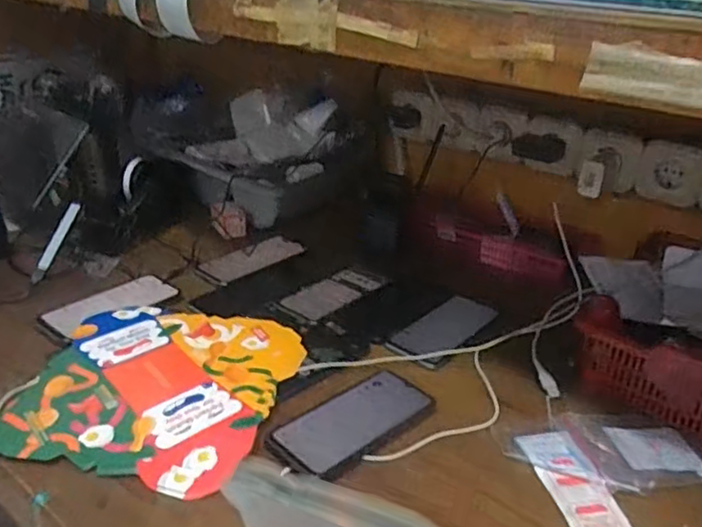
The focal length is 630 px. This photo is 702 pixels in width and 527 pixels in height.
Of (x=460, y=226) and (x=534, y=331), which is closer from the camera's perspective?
(x=534, y=331)

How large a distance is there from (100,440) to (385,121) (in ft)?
2.256

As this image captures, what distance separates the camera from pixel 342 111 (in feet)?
3.450

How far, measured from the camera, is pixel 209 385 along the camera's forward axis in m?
0.659

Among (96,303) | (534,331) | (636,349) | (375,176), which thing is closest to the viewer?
(636,349)

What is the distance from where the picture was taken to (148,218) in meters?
0.990

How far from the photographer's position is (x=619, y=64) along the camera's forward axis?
46.5 centimetres

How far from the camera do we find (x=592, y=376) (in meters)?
0.672

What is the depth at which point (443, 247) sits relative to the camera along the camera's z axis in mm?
980

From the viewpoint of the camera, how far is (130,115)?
3.815ft

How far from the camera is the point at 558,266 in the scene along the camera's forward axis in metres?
0.898

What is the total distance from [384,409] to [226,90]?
2.392 ft

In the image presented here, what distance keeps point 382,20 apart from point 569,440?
444 millimetres

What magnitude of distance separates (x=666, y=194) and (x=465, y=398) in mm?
410

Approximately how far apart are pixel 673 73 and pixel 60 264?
0.785m

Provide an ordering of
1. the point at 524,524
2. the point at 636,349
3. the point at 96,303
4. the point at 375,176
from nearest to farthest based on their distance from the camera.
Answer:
1. the point at 524,524
2. the point at 636,349
3. the point at 96,303
4. the point at 375,176

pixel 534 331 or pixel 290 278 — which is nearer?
pixel 534 331

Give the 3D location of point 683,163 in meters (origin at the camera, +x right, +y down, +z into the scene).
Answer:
(0.431, -0.130, 0.810)

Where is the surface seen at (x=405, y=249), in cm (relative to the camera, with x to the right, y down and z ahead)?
(8.6, -2.1, 99.4)

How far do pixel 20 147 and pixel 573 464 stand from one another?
1.123m

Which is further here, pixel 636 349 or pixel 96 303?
pixel 96 303

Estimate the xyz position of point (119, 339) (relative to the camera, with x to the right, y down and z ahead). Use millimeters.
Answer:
(-271, 88, 730)

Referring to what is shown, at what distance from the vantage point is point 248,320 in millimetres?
776
